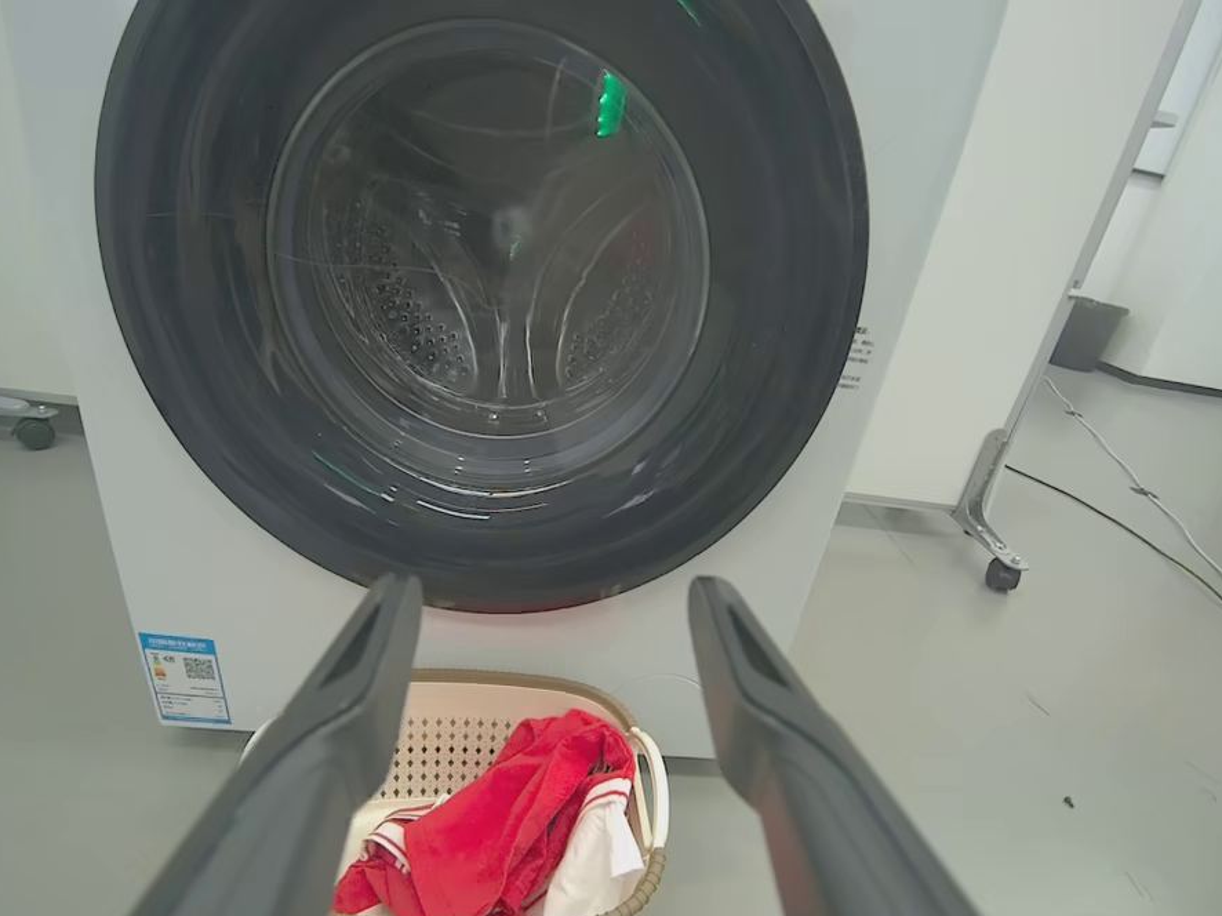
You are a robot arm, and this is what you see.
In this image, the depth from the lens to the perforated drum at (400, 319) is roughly 49 cm.
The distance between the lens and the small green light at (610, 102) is 39 cm.
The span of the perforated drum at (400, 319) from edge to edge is 28 cm.
